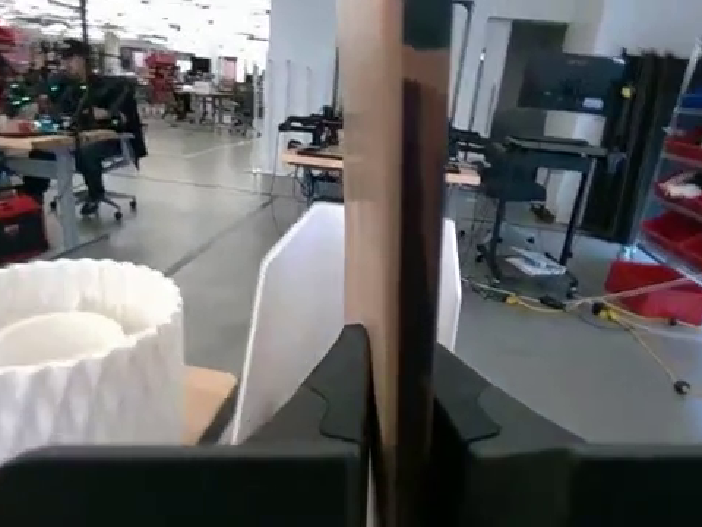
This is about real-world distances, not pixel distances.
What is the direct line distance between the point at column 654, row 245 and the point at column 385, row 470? 4.23 meters
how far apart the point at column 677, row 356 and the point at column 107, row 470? 3.27 meters
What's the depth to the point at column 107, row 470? 0.03 meters
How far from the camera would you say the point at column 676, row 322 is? 3.09 meters
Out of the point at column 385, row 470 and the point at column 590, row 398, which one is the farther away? The point at column 590, row 398
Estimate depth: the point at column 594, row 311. 3.11 meters
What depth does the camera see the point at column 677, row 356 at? 2.68 meters
